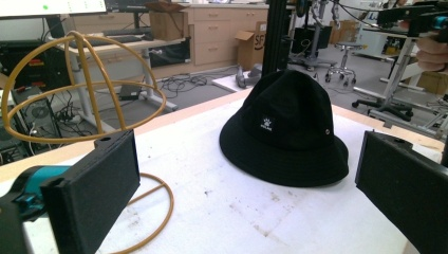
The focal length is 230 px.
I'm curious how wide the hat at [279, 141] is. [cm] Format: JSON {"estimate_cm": 21.8}
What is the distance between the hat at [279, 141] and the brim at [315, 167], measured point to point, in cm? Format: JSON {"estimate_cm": 8.0}
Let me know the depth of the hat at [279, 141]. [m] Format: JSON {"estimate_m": 0.440}
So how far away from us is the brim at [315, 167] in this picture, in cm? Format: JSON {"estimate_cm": 42.1}
